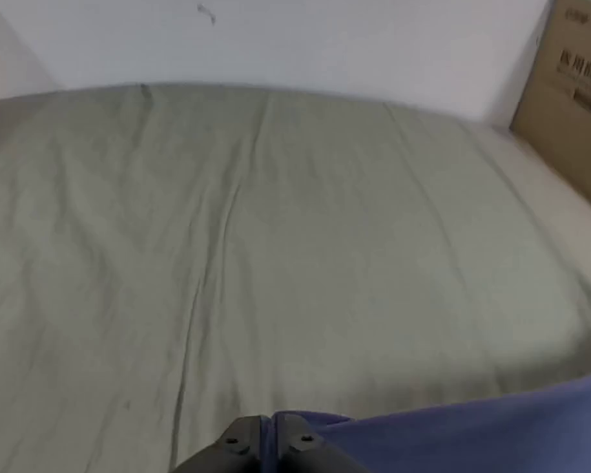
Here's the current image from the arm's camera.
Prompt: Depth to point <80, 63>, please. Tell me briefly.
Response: The depth is 0.697 m.

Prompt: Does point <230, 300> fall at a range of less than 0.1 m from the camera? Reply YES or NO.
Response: NO

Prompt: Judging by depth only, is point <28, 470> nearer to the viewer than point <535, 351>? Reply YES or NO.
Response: YES

